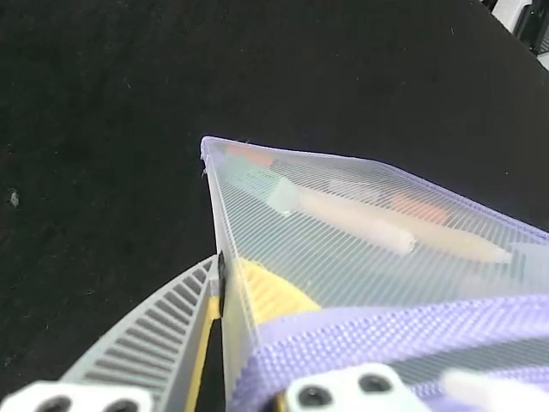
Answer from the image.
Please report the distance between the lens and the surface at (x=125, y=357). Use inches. approx. 3.4 inches
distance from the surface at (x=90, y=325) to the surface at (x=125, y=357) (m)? approx. 0.209 metres
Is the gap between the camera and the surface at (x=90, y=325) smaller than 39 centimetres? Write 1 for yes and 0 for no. 1
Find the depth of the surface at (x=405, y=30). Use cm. approx. 36.1 centimetres
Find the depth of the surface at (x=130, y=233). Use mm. approx. 280 millimetres
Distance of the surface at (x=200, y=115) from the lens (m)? approx. 0.300 metres
